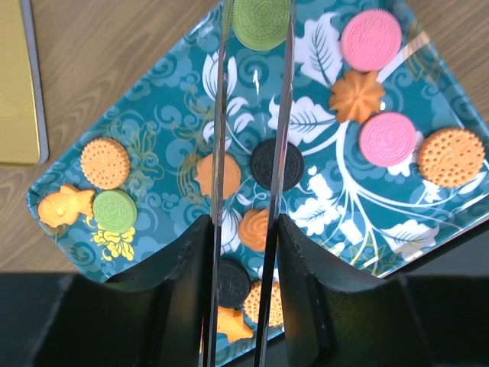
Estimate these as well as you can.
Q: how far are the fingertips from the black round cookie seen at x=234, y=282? Close to 0.149 metres.
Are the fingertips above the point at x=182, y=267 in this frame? Yes.
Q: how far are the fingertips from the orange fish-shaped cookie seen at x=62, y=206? Close to 0.229 metres.
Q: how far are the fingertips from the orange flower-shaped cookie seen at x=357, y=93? Close to 0.152 metres.
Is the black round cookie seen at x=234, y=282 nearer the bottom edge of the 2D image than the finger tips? Yes.
